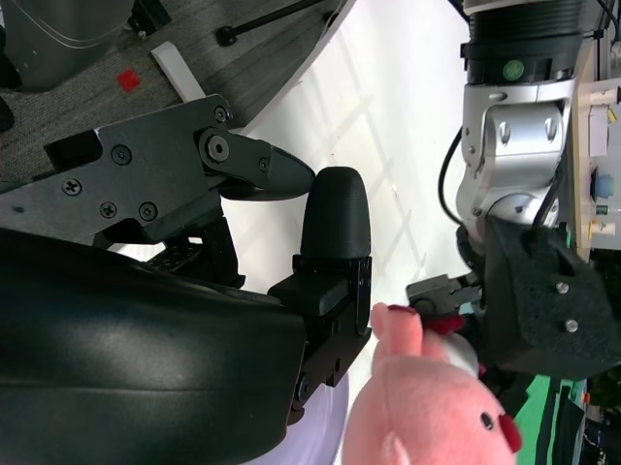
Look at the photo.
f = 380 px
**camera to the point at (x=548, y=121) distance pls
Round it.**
0.23 m

